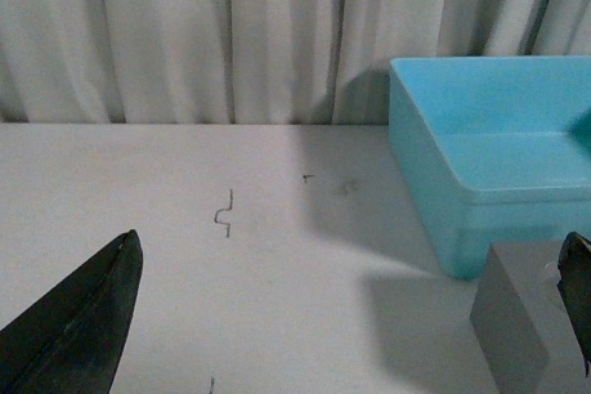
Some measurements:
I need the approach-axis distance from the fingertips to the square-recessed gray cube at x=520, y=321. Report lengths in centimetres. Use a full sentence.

Counting only the direction the gripper points, the square-recessed gray cube at x=520, y=321 is ahead of the jaw tips by 13.3 centimetres.

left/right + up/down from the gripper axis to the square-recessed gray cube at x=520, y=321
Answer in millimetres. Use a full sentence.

Aligning the claw with the square-recessed gray cube at x=520, y=321 in the gripper frame takes 130 millimetres to the right and 187 millimetres down.

